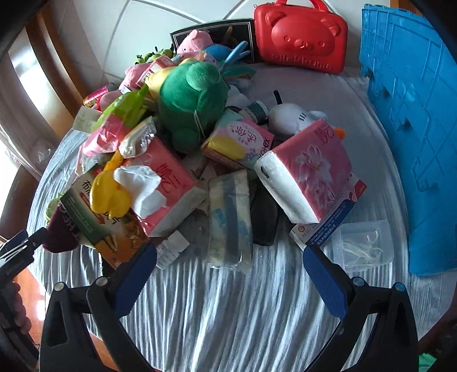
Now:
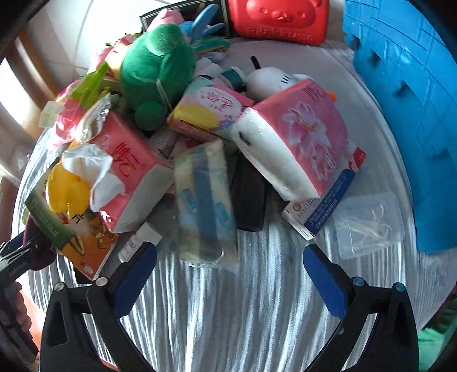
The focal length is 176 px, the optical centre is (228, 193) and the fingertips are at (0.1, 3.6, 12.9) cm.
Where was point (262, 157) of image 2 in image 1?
[277, 188]
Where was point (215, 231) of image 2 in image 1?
[237, 243]
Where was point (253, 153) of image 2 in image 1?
[270, 184]
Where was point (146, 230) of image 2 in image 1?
[177, 237]
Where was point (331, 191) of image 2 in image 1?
[331, 218]
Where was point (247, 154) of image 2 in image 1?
[265, 184]
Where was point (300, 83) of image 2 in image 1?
[314, 124]
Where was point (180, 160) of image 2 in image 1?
[213, 185]
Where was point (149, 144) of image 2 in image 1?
[185, 166]
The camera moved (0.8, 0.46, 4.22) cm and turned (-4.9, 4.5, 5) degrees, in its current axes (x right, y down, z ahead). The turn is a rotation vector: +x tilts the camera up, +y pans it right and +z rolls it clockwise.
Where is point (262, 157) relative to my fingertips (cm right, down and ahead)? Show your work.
Match in image 1: (277, 188)
Lens distortion: too large to triangulate
Estimated depth ≈ 14.0 cm
Right of the camera ≈ 2.8 cm
Down from the camera ≈ -3.0 cm
From the fingertips = (right, down, depth) - fingertips = (2.8, -3.0, 14.0) - (0.1, 3.6, 12.9) = (2.7, -6.6, 1.1) cm
Between the fingers? no
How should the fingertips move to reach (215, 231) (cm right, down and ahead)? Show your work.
Match in image 1: (237, 243)
Lens distortion: too large to triangulate
Estimated depth ≈ 12.3 cm
Right of the camera = (x - centre x) * depth / focal length = (215 - 228) * 12.3 / 176 = -0.9 cm
Down from the camera = (y - centre y) * depth / focal length = (231 - 193) * 12.3 / 176 = 2.7 cm
From the fingertips = (right, down, depth) - fingertips = (-0.9, 2.7, 12.3) - (0.1, 3.6, 12.9) = (-1.0, -0.9, -0.6) cm
Between the fingers? maybe
